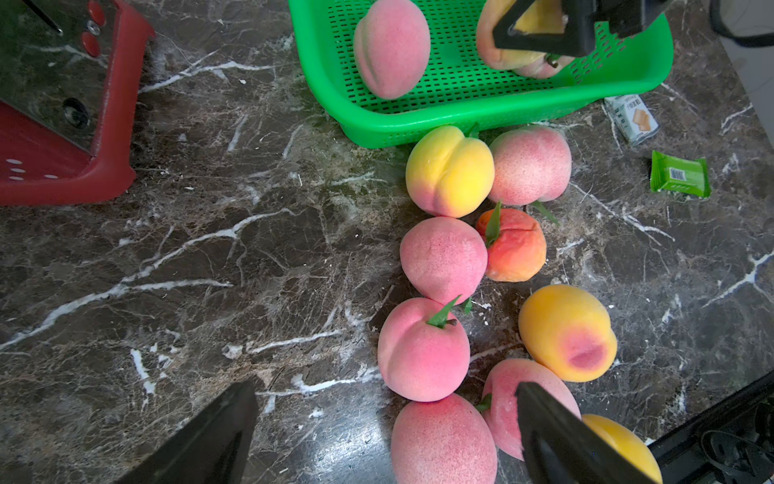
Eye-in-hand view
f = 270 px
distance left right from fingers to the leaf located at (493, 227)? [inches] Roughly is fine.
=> Something like 4 in to the right.
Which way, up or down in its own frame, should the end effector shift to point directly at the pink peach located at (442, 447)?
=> It's down.
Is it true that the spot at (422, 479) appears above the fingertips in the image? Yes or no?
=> No.
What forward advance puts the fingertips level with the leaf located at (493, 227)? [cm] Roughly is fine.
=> 17 cm.
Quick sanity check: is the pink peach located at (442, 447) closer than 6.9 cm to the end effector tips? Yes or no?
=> no
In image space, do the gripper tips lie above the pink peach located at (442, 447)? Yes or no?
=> Yes.
